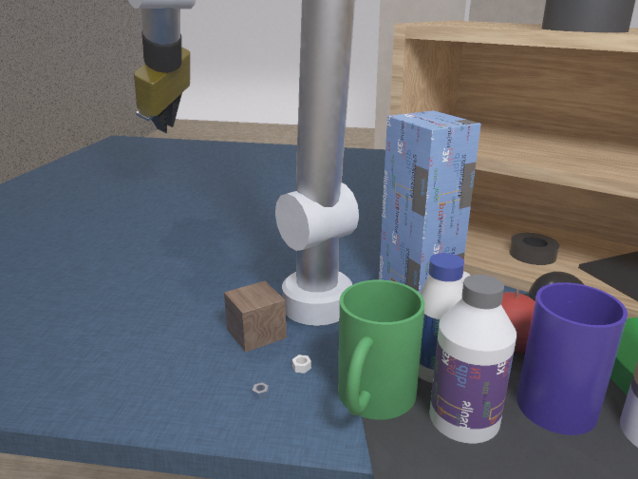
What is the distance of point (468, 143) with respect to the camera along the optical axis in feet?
1.730

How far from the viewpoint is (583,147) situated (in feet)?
2.152

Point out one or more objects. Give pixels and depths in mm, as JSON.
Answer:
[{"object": "tile", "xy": [630, 275], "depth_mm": 629}, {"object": "bottle", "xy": [473, 363], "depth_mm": 387}, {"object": "nut", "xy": [301, 364], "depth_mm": 500}]

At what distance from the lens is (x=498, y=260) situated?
679 mm

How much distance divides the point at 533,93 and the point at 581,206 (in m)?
0.177

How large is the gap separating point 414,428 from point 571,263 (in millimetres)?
366

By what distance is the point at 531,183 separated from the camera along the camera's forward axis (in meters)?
0.773

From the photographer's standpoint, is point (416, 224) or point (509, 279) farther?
point (509, 279)

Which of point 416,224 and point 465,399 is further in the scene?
point 416,224

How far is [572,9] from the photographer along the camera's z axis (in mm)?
520

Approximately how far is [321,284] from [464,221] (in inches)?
6.73

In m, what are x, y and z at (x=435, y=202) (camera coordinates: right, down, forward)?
(0.120, -0.038, 0.535)

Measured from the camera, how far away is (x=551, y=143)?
2.208 ft

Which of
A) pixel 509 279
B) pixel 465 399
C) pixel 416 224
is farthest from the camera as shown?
pixel 509 279

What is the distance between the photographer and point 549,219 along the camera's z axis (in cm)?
77.5

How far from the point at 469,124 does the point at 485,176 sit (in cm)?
31.0

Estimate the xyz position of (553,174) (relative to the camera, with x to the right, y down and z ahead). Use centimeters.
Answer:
(26.0, -7.2, 57.0)

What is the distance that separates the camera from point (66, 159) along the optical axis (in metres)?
1.162
